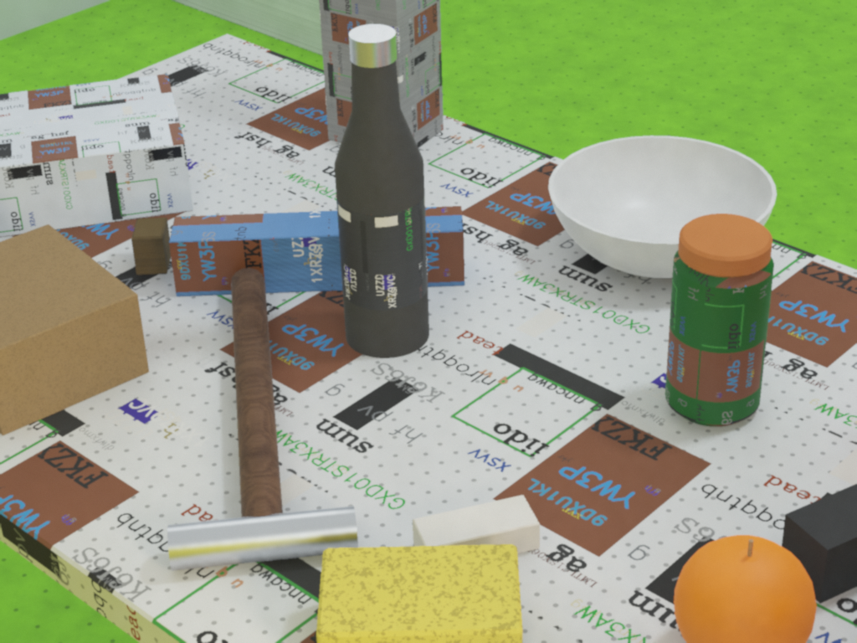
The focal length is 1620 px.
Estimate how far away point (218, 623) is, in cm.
91.8
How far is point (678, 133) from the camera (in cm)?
327.3
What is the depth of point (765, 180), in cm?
122.7
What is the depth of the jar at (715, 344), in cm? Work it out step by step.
Actual span ≈ 13.8 cm
Edge pixels: (707, 426), (728, 213)
Span in the image = √((728 - 707)² + (426 - 213)²) = 214 px
Depth = focal length × actual span / span in the image = 1620 × 13.8 / 214 = 104.5 cm
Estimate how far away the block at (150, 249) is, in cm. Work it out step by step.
Actual span ≈ 4.2 cm
Edge pixels: (149, 219), (152, 274)
Span in the image = √((152 - 149)² + (274 - 219)²) = 55 px
Depth = focal length × actual span / span in the image = 1620 × 4.2 / 55 = 123.7 cm
